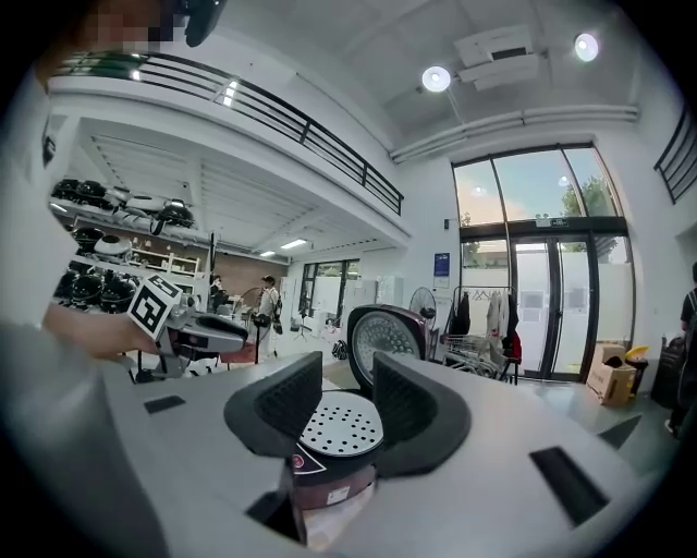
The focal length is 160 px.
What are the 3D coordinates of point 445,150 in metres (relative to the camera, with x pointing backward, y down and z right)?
(-3.025, -2.899, 2.273)

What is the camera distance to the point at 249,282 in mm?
5204

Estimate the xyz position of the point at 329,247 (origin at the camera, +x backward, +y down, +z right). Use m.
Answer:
(-5.205, -0.831, -0.641)

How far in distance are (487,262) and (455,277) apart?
70.0 centimetres

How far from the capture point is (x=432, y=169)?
3290mm

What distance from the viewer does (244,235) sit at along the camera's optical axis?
4437 mm

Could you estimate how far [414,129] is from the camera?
3437 millimetres

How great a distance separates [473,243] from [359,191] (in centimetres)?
239.1

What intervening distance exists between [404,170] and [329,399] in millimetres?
4839

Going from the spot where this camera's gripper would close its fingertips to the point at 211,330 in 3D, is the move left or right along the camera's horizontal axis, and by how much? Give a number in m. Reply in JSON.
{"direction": "left", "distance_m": 0.216}

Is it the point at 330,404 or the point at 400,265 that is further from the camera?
the point at 400,265

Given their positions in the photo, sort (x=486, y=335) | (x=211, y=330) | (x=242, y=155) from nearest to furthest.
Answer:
(x=211, y=330) → (x=242, y=155) → (x=486, y=335)

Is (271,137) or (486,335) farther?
(486,335)

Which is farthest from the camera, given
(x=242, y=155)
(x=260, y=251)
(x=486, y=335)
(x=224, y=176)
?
(x=260, y=251)

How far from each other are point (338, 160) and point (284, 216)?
1.532m

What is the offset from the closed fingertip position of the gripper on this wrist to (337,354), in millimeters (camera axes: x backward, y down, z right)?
(-3436, 1797, -277)

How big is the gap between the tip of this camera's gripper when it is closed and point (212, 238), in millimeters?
1698

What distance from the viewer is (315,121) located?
199.4cm

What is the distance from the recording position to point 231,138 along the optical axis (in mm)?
1142

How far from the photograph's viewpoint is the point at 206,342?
0.202 meters

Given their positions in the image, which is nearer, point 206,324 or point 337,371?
point 206,324

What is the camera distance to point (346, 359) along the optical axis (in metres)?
3.480

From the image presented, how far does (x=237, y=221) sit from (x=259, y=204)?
4.175 ft

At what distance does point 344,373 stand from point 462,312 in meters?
2.303

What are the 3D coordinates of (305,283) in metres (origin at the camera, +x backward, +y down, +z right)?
(-5.560, 0.344, -1.515)

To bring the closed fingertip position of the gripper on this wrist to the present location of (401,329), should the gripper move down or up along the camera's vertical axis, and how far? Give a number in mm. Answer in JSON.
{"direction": "down", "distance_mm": 85}

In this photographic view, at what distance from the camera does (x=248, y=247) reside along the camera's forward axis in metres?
5.188
